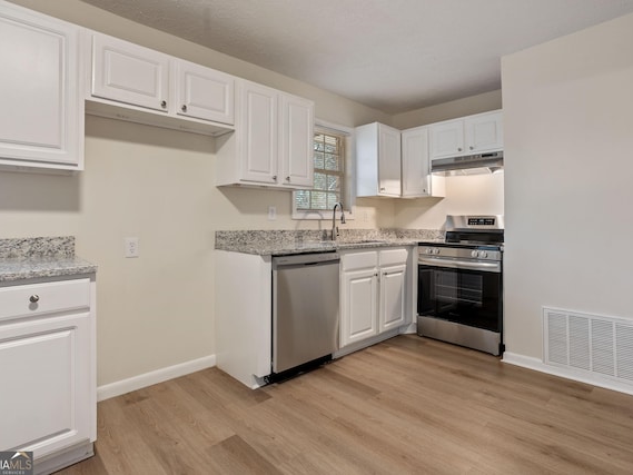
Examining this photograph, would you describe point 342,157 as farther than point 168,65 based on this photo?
Yes

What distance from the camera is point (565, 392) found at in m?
2.40

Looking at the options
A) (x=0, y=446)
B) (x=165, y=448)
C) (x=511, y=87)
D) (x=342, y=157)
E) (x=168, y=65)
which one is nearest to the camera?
(x=0, y=446)

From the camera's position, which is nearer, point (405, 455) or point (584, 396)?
point (405, 455)

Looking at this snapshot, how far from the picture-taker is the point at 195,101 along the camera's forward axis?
2.36m

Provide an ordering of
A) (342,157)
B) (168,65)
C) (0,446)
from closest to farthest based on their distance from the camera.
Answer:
(0,446)
(168,65)
(342,157)

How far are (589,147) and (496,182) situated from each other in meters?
1.06

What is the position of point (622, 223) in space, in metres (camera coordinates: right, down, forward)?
(2.06, -0.10, 2.39)

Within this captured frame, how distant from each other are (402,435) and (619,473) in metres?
0.96

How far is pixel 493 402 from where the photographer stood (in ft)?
7.38

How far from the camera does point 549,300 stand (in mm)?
2736

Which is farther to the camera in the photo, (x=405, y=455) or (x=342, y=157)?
(x=342, y=157)

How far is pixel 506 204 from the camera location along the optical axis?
2.93 metres

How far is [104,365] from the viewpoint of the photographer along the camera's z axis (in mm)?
2301

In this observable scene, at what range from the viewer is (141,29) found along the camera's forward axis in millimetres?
2453

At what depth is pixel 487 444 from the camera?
182 cm

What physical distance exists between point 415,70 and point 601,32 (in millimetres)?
1326

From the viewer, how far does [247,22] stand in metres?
2.42

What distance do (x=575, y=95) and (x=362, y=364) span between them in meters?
2.58

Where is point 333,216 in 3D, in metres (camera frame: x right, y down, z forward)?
(0.18, -0.22, 3.75)

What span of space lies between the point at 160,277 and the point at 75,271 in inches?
38.0

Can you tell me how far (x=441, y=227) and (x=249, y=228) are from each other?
2.25 metres

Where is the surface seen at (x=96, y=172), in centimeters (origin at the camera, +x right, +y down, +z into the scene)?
(-139, -41, 225)
